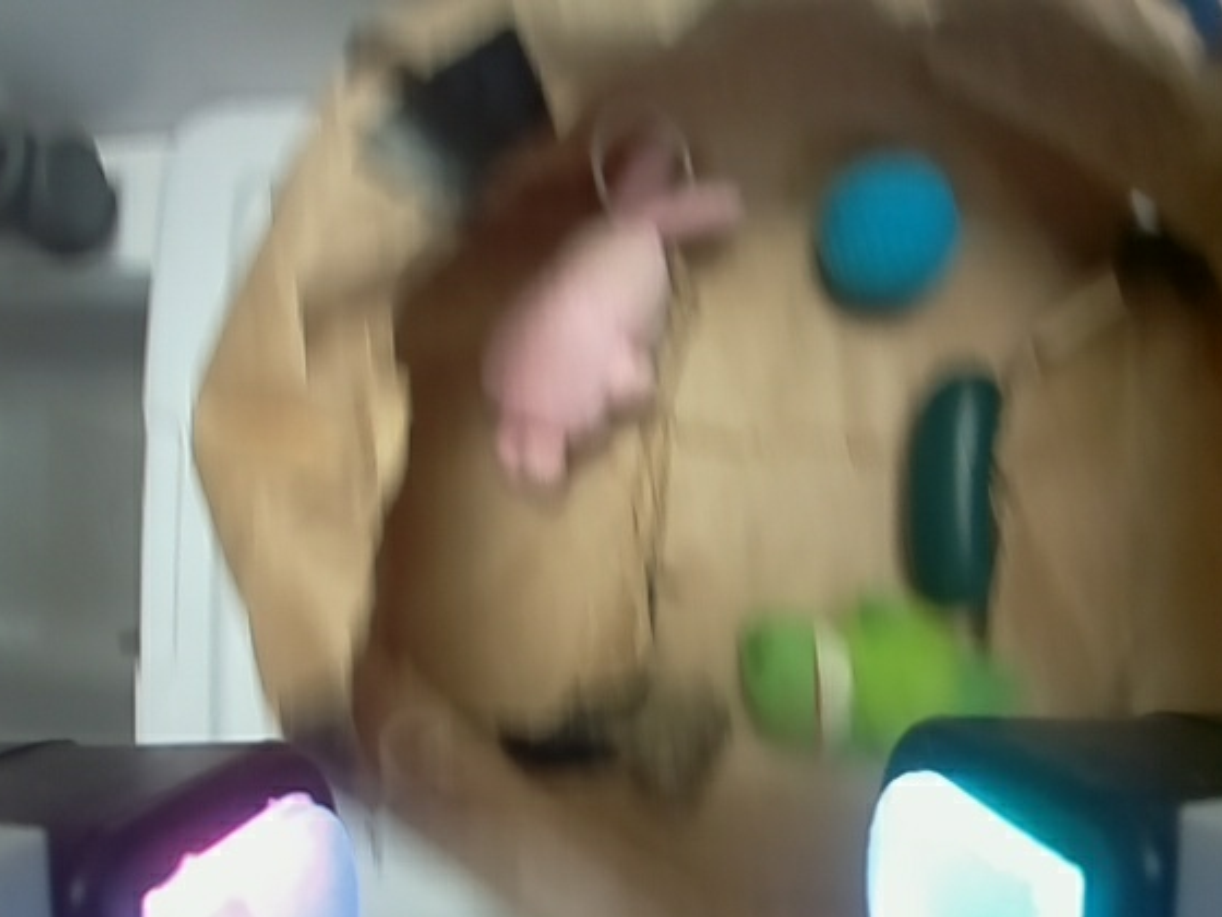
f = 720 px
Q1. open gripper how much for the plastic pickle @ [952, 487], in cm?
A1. Around 2.5 cm across.

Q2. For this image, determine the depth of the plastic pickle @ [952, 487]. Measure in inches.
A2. It's about 8.1 in away.

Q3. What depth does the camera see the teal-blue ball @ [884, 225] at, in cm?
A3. Roughly 19.4 cm from the viewpoint.

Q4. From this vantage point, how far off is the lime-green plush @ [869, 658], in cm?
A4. The lime-green plush @ [869, 658] sits about 19.9 cm away.

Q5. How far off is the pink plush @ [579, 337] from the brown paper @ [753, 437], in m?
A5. roughly 0.067 m

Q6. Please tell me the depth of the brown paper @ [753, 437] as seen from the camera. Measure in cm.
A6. 22.8 cm.

